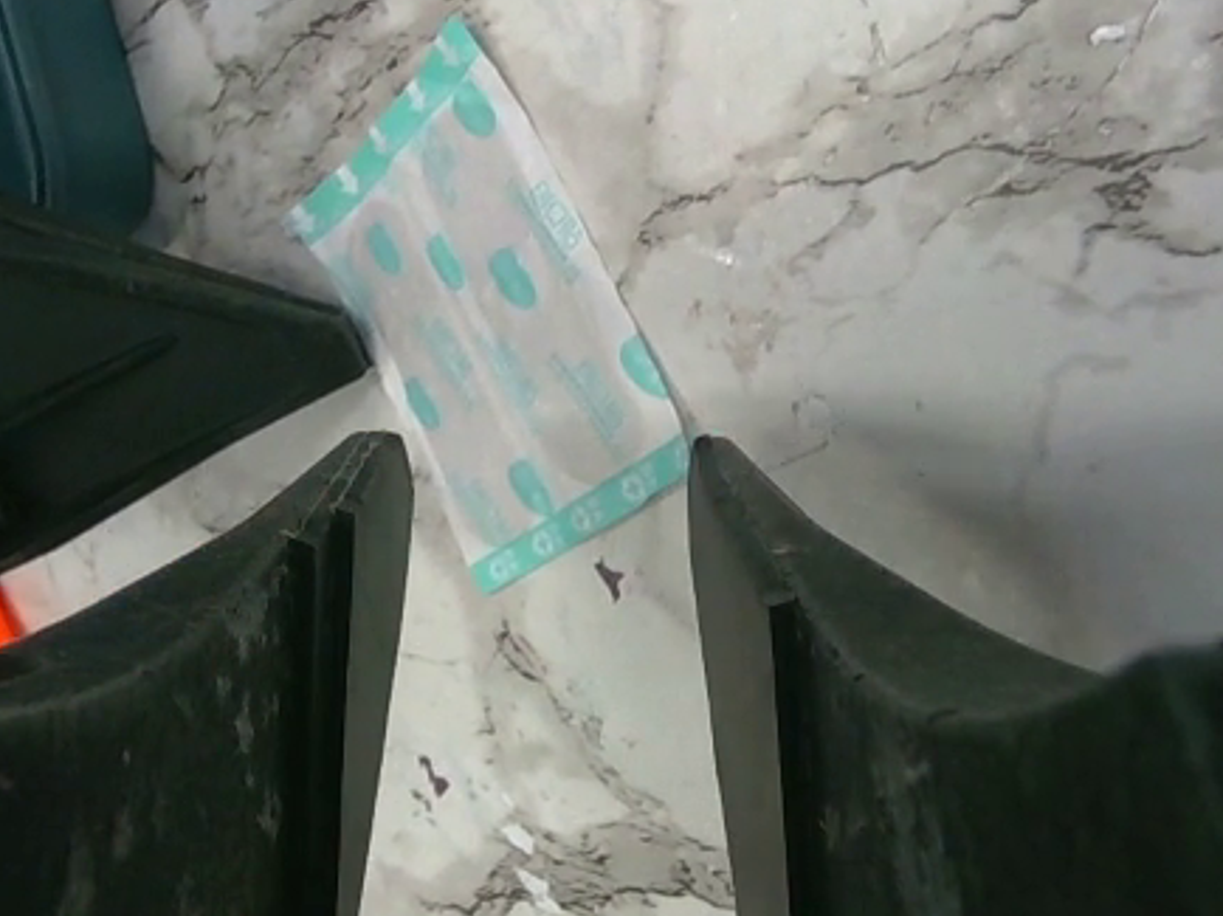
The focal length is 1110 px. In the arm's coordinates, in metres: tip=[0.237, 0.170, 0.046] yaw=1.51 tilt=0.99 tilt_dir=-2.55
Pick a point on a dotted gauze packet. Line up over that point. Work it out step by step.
Dotted gauze packet: at (449, 238)
Where the gripper would land: (697, 423)
Offset right in the picture ~ -0.057 m
Offset up in the picture ~ 0.027 m
Picture right, in the arm's axes = (cos(yaw), sin(yaw)) = (cos(1.51), sin(1.51)) = (0.061, 0.998)
Picture up, in the arm's axes = (-sin(yaw), cos(yaw)) = (-0.998, 0.061)
Move = offset right * picture right + offset up * picture up = -0.057 * (0.061, 0.998) + 0.027 * (-0.998, 0.061) = (-0.030, -0.055) m
Goal = tip + move = (0.237, 0.170) + (-0.030, -0.055) = (0.207, 0.115) m
Length of the move = sqrt((-0.030)**2 + (-0.055)**2) = 0.063 m
Already lined up (within 0.02 m)? 0.063 >= 0.02, so no
